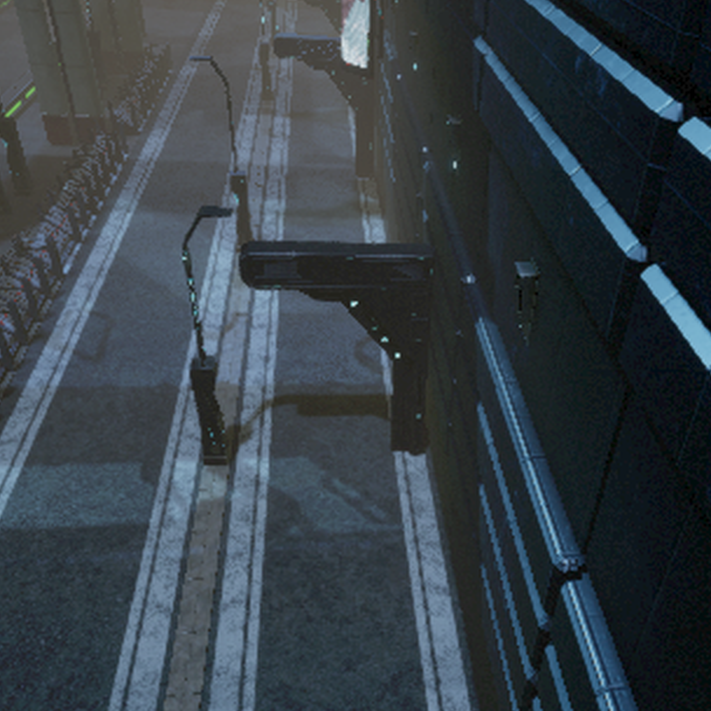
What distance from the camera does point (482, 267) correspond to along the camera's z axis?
1123 cm

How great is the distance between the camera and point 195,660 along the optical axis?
12.7m

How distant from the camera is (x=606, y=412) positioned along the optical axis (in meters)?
6.03

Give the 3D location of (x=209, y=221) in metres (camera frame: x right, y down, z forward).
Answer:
(-4.78, -4.41, 28.38)

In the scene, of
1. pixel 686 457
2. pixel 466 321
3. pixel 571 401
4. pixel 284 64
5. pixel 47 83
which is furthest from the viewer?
pixel 284 64

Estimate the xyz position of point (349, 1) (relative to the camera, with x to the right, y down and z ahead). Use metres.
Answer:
(0.19, -17.04, 40.60)

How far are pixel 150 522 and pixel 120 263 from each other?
11.9 m

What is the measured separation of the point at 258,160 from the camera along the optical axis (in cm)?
3375

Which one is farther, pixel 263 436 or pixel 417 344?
pixel 263 436

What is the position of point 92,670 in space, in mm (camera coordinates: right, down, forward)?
(-4285, 5276, 12693)

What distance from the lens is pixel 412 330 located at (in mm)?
15528

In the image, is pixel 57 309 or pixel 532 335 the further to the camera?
pixel 57 309

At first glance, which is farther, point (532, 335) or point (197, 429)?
point (197, 429)

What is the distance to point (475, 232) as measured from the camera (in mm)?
11755

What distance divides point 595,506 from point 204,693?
861cm

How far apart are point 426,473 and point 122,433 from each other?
22.8 feet

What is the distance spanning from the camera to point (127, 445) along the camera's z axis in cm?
1775

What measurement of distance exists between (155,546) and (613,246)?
12.1 m

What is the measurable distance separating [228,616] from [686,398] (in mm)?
11227

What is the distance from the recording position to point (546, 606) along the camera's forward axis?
7.12m

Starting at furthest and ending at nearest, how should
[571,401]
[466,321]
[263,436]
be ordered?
1. [263,436]
2. [466,321]
3. [571,401]

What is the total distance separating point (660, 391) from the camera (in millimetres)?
4525

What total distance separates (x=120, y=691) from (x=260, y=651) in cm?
224
